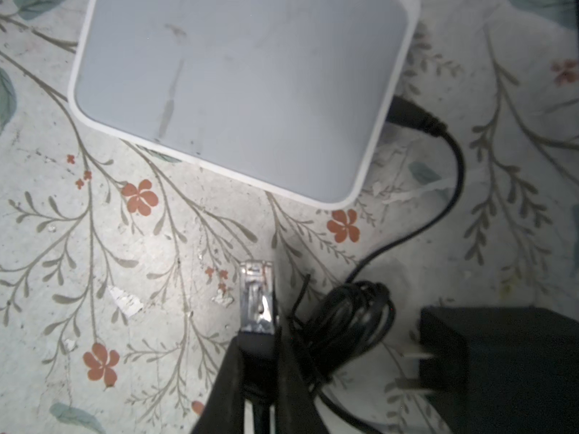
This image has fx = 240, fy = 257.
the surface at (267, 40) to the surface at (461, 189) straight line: 0.093 metres.
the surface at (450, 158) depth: 0.107 metres.
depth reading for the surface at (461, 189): 0.108 metres.
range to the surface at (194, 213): 0.101 metres.
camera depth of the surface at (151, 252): 0.101 metres.
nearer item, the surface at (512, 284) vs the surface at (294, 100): The surface at (294, 100).
